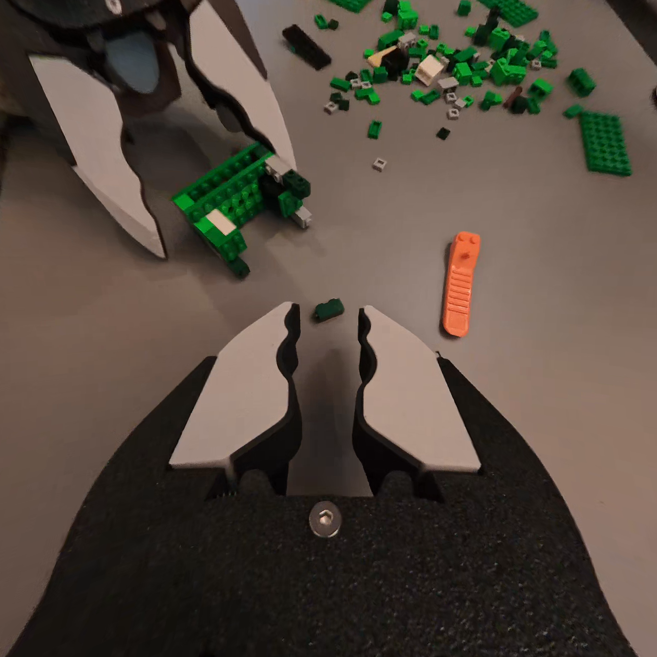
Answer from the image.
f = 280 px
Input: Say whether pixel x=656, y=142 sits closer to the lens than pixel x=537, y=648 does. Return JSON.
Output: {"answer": false}
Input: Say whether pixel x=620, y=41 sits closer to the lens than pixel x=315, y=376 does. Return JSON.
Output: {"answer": false}
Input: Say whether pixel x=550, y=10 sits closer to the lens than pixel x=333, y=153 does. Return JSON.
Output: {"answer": false}
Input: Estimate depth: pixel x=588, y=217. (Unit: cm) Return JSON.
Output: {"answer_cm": 20.9}
